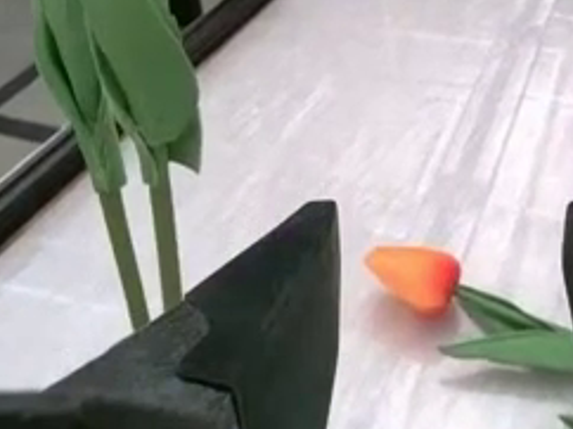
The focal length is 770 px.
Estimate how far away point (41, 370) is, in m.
0.35
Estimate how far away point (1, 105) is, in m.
2.08
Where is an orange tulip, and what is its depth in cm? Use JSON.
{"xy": [413, 269], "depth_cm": 36.6}
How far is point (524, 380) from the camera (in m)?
0.34
